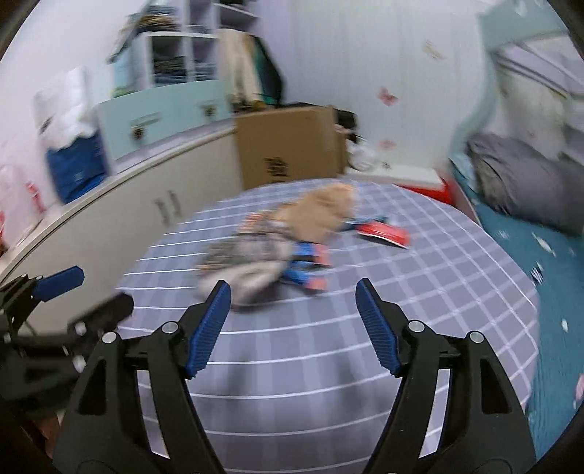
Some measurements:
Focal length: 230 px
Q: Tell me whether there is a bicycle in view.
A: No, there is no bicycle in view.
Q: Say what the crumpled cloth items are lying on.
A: The crumpled cloth items are lying on a striped surface.
Q: Could you work out the distance between the spot @ x=318, y=215 and the spot at pixel x=148, y=192? In millimeters, please. No need to be exact. Reply in plain English.
A: Close to 697 millimetres.
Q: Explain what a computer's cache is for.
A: A cache keeps frequently used data close at hand so the computer can get to it faster.
Q: What distance is the spot @ x=383, y=233 from the camera at? In millimeters, please. No need to be exact. Reply in plain English.
A: Its depth is about 274 millimetres.
Q: What depth does the camera see the spot @ x=318, y=215 at? In millimeters, please. No need to be exact. Reply in plain English.
A: Somewhere near 289 millimetres.
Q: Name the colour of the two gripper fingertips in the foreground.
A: Blue and black
Q: Please report the distance between the lens and the spot at pixel x=148, y=192. In millimeters, please. No need to be exact. Reply in plain English.
A: 691 millimetres or so.
